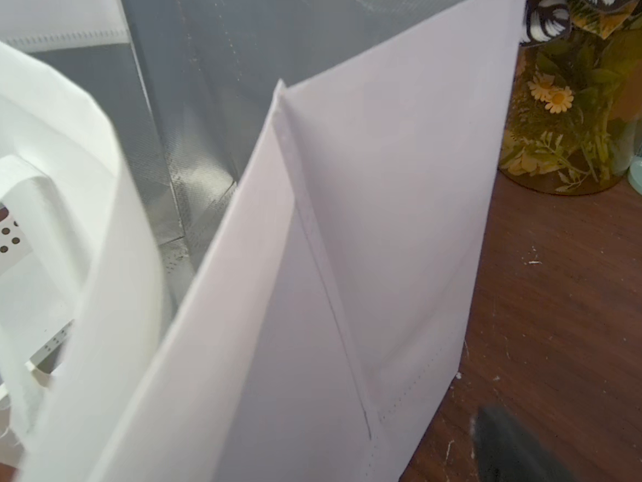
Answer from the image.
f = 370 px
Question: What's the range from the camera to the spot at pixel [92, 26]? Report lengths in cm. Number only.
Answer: 23.7

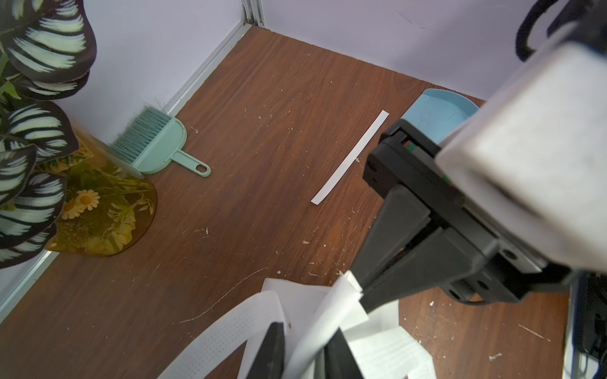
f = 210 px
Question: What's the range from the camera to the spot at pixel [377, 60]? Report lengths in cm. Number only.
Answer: 49.3

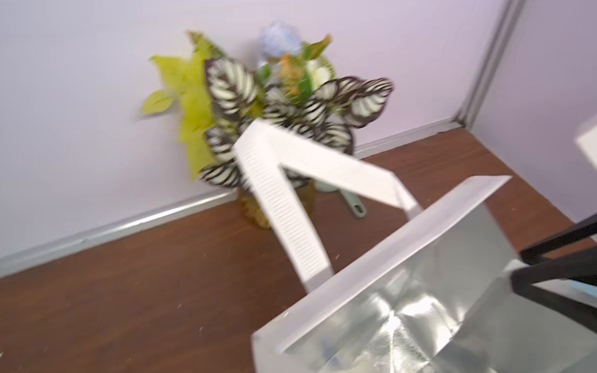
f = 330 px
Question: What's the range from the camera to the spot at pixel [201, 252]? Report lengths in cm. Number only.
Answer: 56.9

